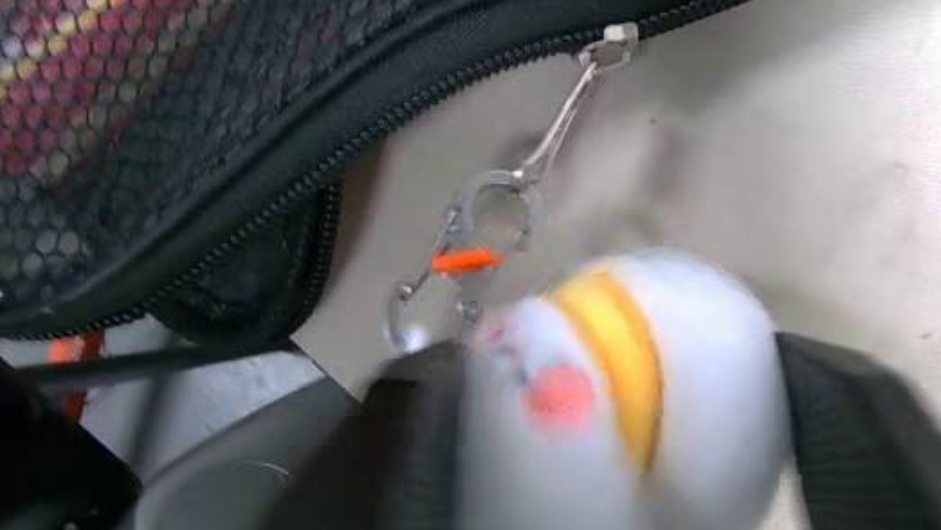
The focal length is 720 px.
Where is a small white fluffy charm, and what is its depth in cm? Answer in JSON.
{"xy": [626, 410], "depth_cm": 8.5}
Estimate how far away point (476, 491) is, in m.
0.085
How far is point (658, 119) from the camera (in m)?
0.142
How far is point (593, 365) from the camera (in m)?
0.086
